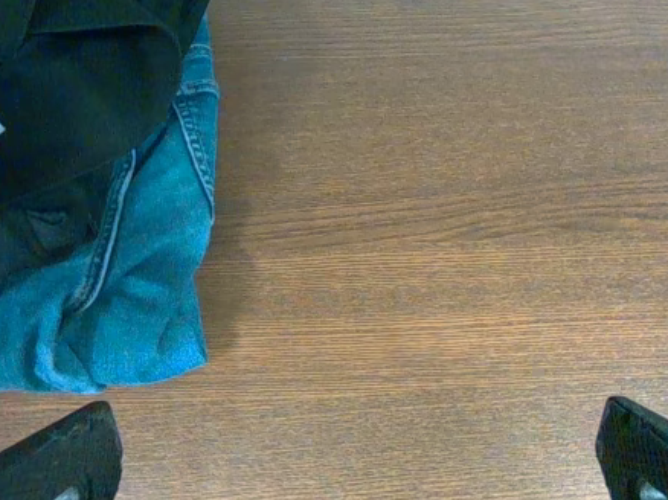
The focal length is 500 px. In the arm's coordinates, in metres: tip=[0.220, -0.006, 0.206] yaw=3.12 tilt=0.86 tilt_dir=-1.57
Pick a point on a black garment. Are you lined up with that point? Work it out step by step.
Black garment: at (28, 67)
Where the gripper would land if it went straight down: (370, 451)
Offset right in the image ≈ -0.162 m
Offset up in the image ≈ 0.164 m
Image right, in the arm's axes = (cos(yaw), sin(yaw)) = (cos(3.12), sin(3.12)) = (-1.000, 0.022)
Image up, in the arm's axes = (-sin(yaw), cos(yaw)) = (-0.022, -1.000)
Move = offset right × image right + offset up × image up = -0.162 × (-1.000, 0.022) + 0.164 × (-0.022, -1.000) = (0.158, -0.168) m
Target = tip + move = (0.220, -0.006) + (0.158, -0.168) = (0.378, -0.174) m
Length of the move = √(0.158² + (-0.168)²) = 0.231 m
Lined up (within 0.02 m)? 0.231 ≥ 0.02, so no
